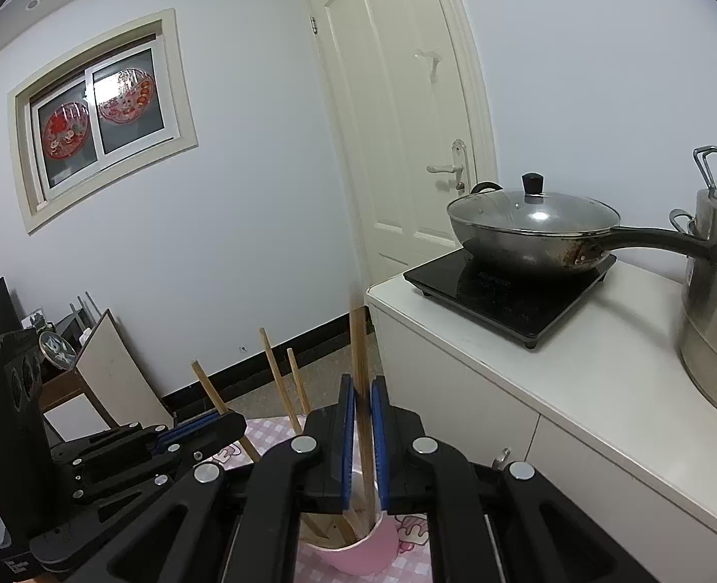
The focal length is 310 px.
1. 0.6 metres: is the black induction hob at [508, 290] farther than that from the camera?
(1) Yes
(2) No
(2)
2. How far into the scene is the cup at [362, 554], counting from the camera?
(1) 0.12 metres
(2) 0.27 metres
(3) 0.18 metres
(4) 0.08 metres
(3)
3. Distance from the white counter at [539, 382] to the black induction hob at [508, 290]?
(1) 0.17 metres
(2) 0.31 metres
(1)
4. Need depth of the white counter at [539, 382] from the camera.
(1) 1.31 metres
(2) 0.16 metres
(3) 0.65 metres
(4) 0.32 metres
(4)
